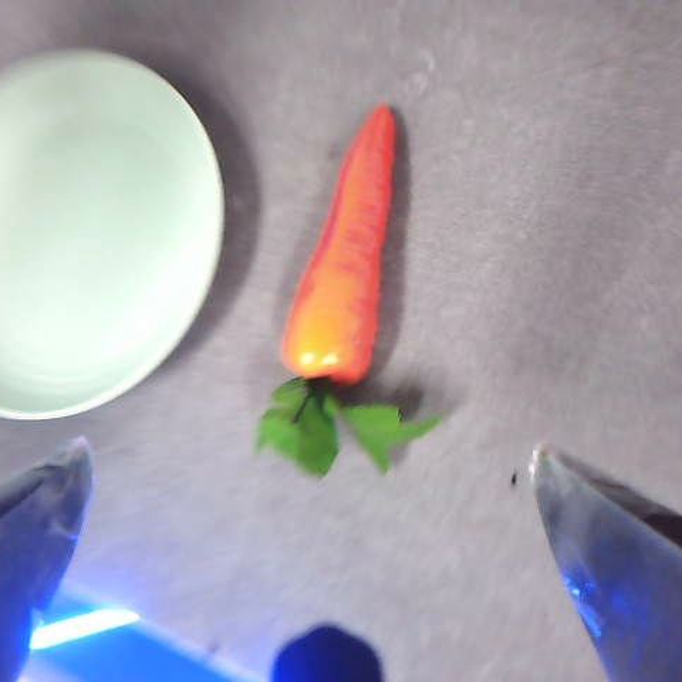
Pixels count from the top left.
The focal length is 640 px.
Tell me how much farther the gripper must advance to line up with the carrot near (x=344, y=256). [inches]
approx. 6.6 inches
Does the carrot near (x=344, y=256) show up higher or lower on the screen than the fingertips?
higher
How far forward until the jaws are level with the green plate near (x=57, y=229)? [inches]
approx. 9.7 inches
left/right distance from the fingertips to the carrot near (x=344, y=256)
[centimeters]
1.3 centimeters to the right
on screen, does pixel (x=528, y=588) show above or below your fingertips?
below
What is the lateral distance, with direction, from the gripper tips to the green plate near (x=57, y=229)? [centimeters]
14.6 centimeters to the left
